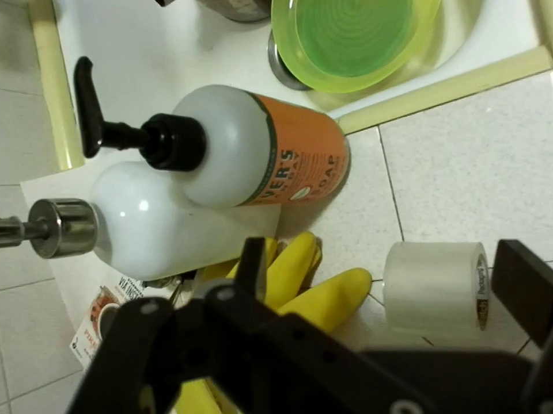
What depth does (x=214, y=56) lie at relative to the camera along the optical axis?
1.951 feet

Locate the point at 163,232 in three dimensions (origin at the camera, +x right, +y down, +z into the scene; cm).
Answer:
(-6.4, 1.5, 24.4)

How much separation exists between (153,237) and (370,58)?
291 millimetres

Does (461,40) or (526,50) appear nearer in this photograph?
(526,50)

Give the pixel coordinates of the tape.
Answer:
(433,286)

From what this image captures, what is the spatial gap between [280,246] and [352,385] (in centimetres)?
26.9

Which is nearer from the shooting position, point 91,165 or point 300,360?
point 300,360

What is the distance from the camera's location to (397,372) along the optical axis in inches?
3.30

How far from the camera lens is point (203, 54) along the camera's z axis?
60.3 cm

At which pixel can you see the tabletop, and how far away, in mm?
[485, 172], 255 mm

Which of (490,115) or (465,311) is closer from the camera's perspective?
(465,311)

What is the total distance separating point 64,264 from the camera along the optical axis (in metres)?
0.487

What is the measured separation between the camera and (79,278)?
0.481 metres

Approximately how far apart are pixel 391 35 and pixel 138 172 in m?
0.285

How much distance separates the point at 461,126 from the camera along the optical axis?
0.261 meters

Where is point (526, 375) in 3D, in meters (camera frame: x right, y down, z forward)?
(0.050, 0.034, 0.082)

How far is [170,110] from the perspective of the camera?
23.39 inches

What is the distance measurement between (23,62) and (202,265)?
39.9 centimetres

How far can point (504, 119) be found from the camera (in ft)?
0.810
